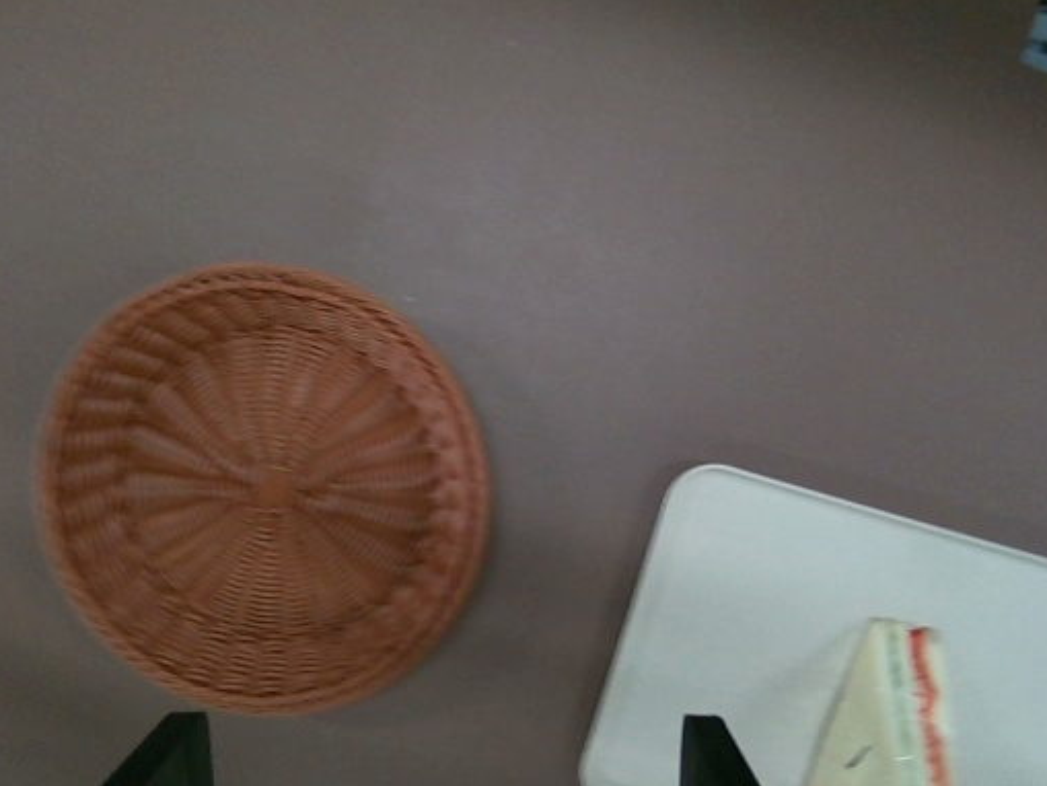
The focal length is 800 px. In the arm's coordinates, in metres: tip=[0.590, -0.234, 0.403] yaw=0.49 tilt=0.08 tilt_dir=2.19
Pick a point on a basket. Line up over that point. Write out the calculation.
Basket: at (260, 490)
Spot straight below the gripper: (497, 493)
Gap right in the image: about -0.164 m
Gap up in the image: about 0.006 m
Image right, in the arm's axes = (cos(yaw), sin(yaw)) = (cos(0.49), sin(0.49)) = (0.882, 0.471)
Image up, in the arm's axes = (-sin(yaw), cos(yaw)) = (-0.471, 0.882)
Move = gap right * image right + gap up * image up = -0.164 * (0.882, 0.471) + 0.006 * (-0.471, 0.882) = (-0.147, -0.072) m
New position = tip + move = (0.590, -0.234) + (-0.147, -0.072) = (0.443, -0.306) m
Distance to move = sqrt((-0.147)^2 + (-0.072)^2) = 0.164 m
Lined up to begin with (within 0.02 m)? 0.164 >= 0.02, so no
